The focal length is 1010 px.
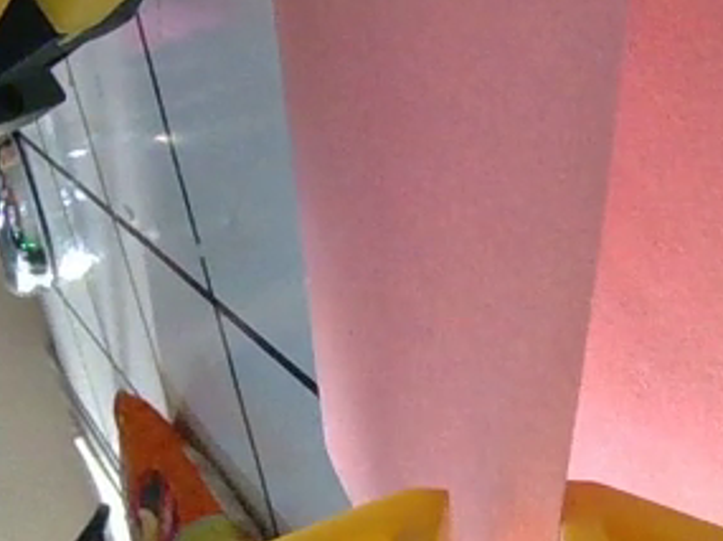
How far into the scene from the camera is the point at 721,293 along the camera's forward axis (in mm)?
96

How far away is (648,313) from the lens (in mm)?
107

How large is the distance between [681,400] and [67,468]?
29.13 inches

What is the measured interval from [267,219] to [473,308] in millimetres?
92

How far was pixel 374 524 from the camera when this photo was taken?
8.4 cm

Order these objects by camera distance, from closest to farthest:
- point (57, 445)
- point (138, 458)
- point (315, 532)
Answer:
point (315, 532), point (138, 458), point (57, 445)

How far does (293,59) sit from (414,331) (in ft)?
0.150

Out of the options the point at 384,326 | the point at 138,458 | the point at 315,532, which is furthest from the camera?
the point at 138,458

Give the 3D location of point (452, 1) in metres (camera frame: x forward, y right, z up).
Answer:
(0.111, 0.010, 0.030)

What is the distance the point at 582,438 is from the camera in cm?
12.9

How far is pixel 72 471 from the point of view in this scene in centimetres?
79.5

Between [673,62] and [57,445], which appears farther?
[57,445]

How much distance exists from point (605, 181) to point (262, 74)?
99 millimetres

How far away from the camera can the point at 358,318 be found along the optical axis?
0.160m

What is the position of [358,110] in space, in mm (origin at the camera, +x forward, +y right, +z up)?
(139, 0, 22)

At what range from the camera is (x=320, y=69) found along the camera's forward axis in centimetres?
14.6

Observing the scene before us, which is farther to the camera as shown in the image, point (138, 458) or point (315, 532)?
point (138, 458)

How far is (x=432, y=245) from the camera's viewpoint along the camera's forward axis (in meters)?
0.131

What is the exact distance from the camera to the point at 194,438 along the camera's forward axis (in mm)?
368

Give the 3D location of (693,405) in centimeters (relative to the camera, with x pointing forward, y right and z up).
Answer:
(10.6, 3.6, -1.4)

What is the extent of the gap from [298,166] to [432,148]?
0.145 ft

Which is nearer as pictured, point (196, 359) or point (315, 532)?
point (315, 532)

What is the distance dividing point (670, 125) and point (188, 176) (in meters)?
0.177
